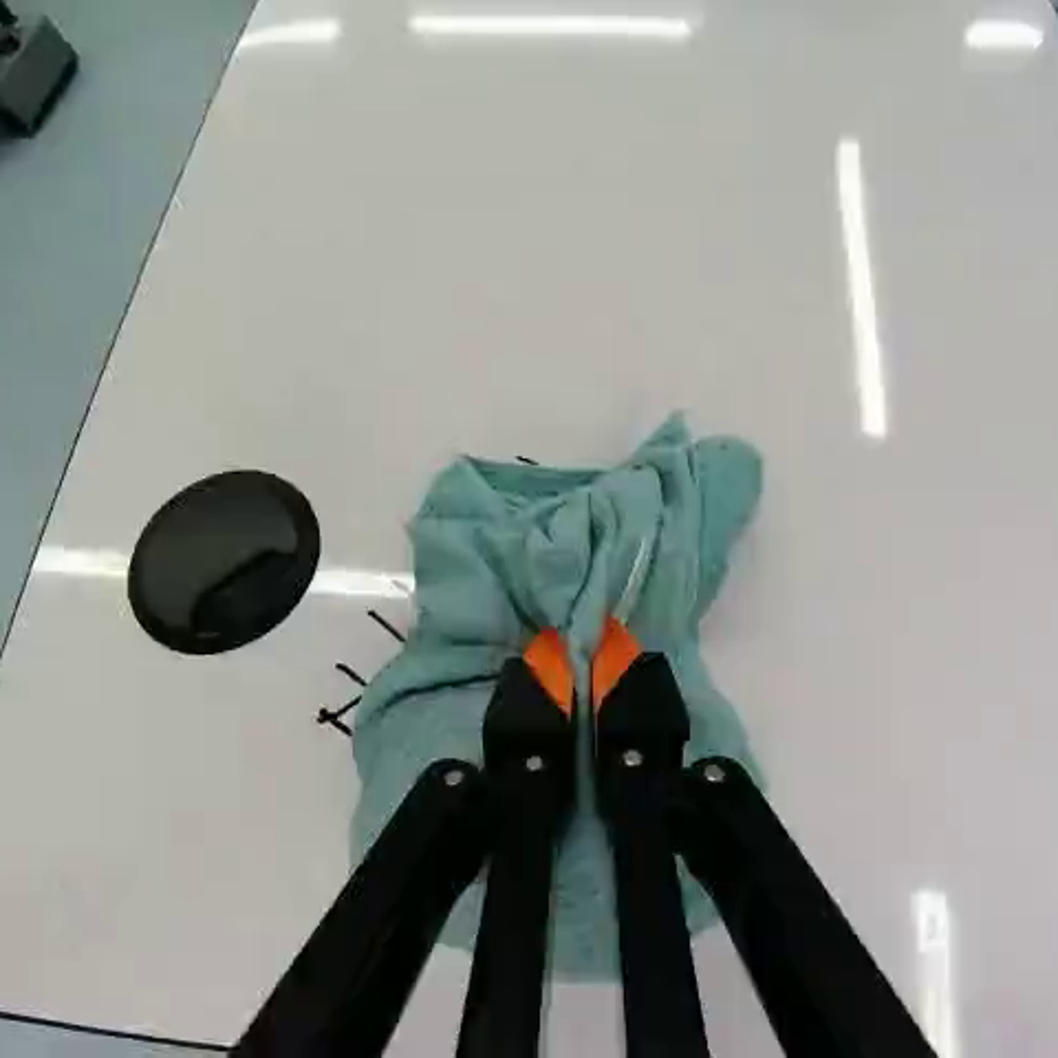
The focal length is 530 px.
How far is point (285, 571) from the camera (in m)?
0.24
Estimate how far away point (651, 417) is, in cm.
26.0
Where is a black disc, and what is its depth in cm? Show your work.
Pixel: (228, 556)
Edges: (150, 635), (295, 490)
Span in pixels = sqrt((295 - 150)**2 + (635 - 490)**2) = 205 px
True span ~ 8.9 cm
Depth = focal length * true span / span in pixels = 530 * 8.9 / 205 = 23.0 cm
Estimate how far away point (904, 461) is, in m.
0.25
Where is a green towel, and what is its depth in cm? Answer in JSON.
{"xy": [525, 549], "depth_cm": 17.1}
